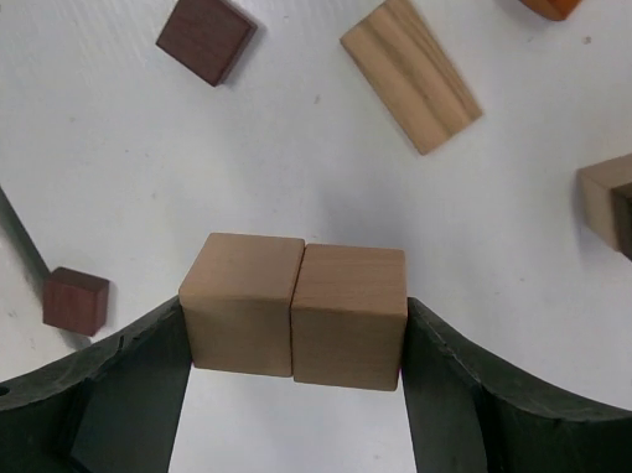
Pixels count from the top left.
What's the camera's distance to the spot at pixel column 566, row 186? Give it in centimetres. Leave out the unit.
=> 22.1
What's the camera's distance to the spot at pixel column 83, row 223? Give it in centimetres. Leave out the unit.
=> 25.0
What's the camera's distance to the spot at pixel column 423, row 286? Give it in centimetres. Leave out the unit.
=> 24.7
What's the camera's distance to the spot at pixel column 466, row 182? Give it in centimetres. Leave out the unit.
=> 22.5
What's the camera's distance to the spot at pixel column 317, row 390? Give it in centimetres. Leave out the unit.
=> 27.9
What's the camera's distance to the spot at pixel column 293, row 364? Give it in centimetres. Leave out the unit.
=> 13.9
